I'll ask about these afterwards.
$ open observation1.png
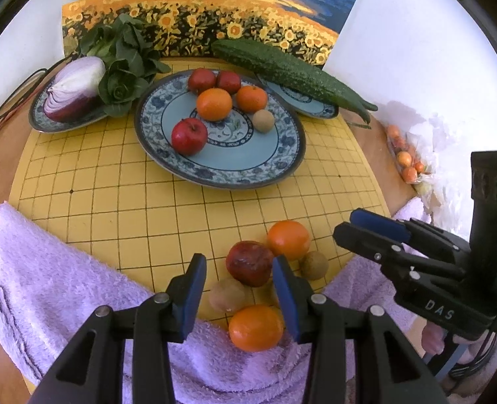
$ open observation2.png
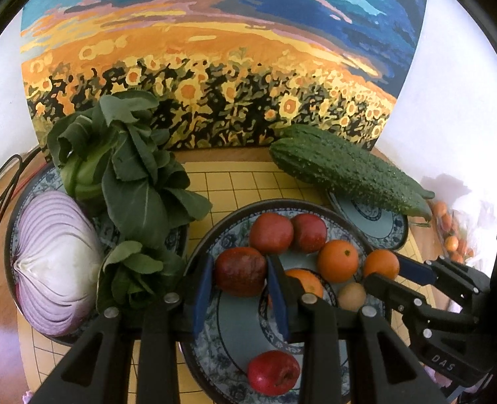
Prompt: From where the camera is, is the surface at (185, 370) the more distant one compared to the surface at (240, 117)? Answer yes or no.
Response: No.

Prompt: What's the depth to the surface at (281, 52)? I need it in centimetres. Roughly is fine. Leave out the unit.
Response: 15

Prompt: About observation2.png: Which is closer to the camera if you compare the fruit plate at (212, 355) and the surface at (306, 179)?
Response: fruit plate at (212, 355)

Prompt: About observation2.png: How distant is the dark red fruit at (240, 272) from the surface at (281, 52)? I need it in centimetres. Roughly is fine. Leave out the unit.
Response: 19

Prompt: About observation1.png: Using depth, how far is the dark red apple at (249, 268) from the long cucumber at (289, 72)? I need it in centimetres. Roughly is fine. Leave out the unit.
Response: 25

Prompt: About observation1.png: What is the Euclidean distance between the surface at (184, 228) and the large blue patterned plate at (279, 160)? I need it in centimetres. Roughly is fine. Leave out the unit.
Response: 11

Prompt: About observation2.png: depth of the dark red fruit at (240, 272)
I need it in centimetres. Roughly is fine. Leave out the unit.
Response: 11

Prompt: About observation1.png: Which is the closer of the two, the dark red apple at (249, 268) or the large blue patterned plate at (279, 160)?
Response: dark red apple

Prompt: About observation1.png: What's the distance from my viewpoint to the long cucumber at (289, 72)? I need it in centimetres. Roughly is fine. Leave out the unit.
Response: 23

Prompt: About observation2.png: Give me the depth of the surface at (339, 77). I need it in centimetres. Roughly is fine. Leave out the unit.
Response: 19

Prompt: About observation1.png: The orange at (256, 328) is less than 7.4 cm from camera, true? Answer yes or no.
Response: No.

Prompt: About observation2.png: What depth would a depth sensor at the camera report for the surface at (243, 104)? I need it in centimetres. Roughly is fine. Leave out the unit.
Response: 19

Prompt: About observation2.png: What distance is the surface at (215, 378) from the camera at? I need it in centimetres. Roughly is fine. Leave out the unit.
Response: 8

